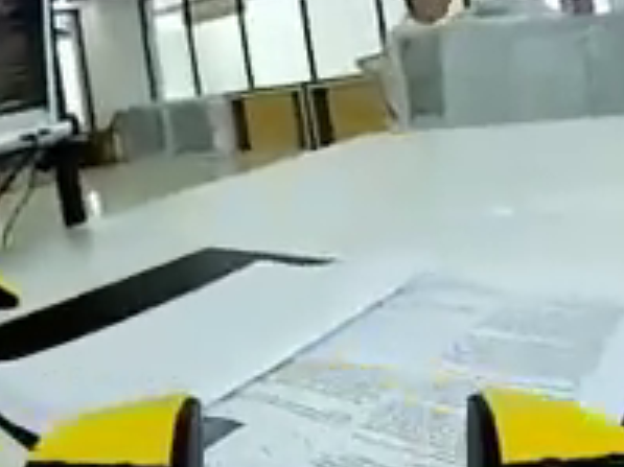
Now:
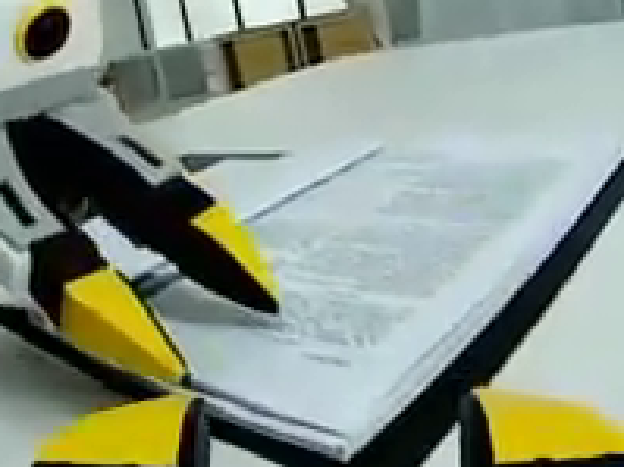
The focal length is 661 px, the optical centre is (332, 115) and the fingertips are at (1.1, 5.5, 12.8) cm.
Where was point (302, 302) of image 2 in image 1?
out of view
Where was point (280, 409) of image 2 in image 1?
out of view
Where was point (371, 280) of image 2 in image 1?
[446, 447]
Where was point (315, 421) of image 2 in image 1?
out of view
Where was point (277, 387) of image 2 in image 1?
out of view
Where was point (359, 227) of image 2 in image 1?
[426, 378]
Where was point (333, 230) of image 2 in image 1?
[399, 380]
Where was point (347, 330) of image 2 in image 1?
out of view
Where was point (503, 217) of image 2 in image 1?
[573, 372]
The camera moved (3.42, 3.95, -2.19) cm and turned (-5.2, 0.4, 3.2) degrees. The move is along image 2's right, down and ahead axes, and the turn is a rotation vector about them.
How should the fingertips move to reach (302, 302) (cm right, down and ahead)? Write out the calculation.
In image 1: out of view, so can't triangulate
Estimated depth ≈ 27.2 cm
Right of the camera ≈ -1.3 cm
Down from the camera ≈ 7.9 cm
From the fingertips = (right, down, depth) - fingertips = (-1.3, 7.9, 27.2) - (1.1, 5.5, 12.8) = (-2.4, 2.4, 14.4) cm
Between the fingers? no
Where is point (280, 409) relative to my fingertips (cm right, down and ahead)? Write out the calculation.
In image 1: out of view, so can't triangulate
Estimated depth ≈ 19.5 cm
Right of the camera ≈ -1.6 cm
Down from the camera ≈ 9.3 cm
From the fingertips = (right, down, depth) - fingertips = (-1.6, 9.3, 19.5) - (1.1, 5.5, 12.8) = (-2.7, 3.8, 6.7) cm
Between the fingers? no
